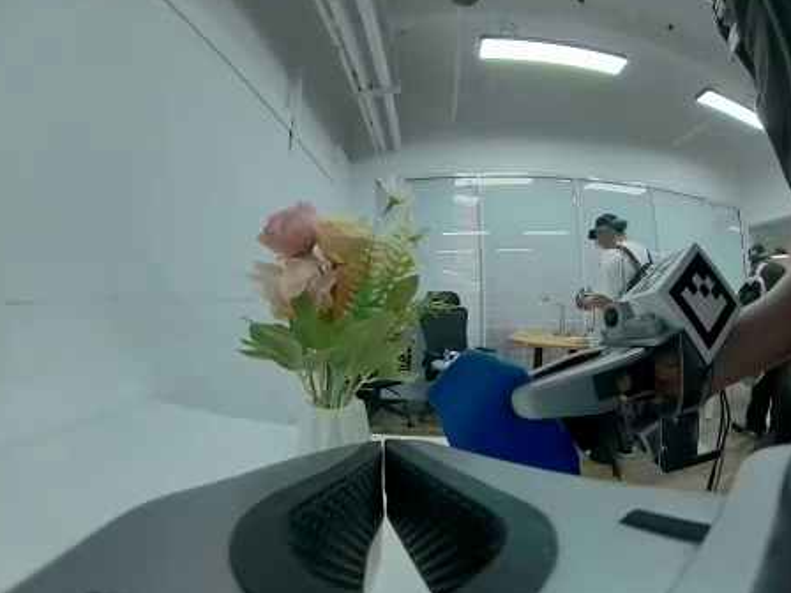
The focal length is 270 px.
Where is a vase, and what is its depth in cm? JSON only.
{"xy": [323, 431], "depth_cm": 17.0}
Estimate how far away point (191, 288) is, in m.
0.864
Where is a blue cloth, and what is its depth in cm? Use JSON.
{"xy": [484, 415], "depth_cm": 16.4}
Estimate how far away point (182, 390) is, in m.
0.807
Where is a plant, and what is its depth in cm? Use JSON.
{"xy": [339, 286], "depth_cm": 16.8}
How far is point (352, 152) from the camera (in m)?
2.734
